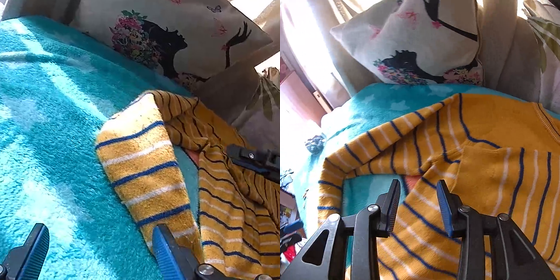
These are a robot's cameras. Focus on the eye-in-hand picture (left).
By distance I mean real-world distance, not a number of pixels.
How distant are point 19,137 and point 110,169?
0.296ft

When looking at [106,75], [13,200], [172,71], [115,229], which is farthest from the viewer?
[172,71]

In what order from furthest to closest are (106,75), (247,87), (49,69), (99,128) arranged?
(247,87) → (106,75) → (49,69) → (99,128)

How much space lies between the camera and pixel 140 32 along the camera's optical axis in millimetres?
399

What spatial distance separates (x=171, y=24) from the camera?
1.213ft

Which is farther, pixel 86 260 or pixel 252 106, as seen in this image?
pixel 252 106

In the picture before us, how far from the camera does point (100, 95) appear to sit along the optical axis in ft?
0.961

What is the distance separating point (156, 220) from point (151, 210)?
0.010 metres

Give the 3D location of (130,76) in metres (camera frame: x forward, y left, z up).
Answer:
(0.379, 0.015, 0.116)

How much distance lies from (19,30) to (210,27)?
0.352 m

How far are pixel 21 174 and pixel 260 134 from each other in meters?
0.584

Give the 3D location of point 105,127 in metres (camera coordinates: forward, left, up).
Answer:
(0.226, 0.037, 0.014)

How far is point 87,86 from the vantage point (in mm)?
292

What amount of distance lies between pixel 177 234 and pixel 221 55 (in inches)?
14.94

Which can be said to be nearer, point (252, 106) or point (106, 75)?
point (106, 75)

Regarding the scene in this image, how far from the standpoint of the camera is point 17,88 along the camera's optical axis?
0.698ft

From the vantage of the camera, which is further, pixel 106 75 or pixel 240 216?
pixel 106 75

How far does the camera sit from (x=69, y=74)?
0.956ft

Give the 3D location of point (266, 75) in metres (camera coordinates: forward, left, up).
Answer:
(0.453, -0.324, 0.169)

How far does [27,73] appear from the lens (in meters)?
0.244

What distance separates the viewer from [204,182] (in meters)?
0.285

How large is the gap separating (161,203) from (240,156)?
15.4cm

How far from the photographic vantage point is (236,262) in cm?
19.9
